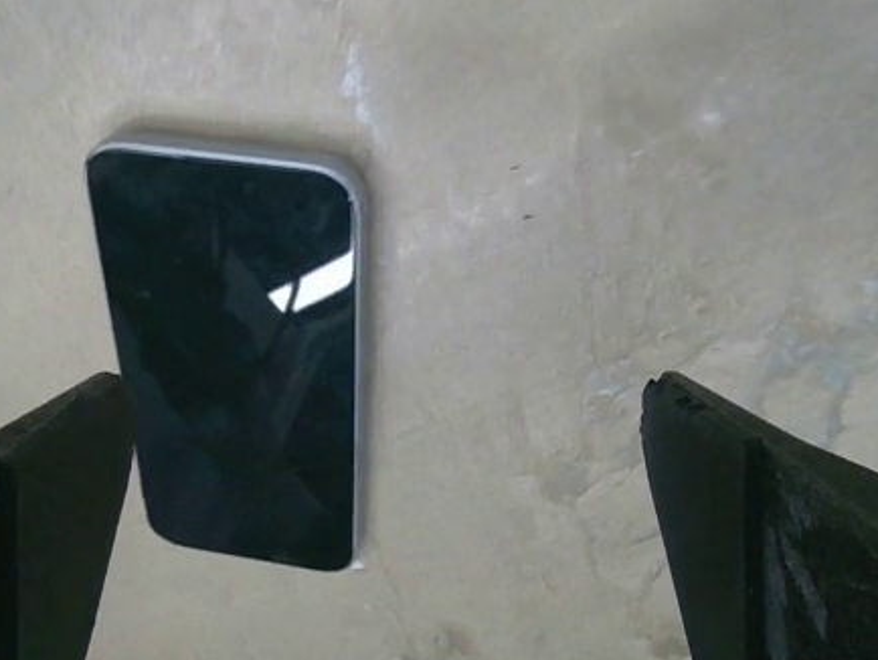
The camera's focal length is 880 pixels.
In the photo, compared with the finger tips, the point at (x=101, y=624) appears lower.
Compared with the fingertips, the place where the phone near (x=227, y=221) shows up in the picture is higher.
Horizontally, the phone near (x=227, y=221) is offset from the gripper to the left.
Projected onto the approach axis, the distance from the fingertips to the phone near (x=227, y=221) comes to 6.9 centimetres.
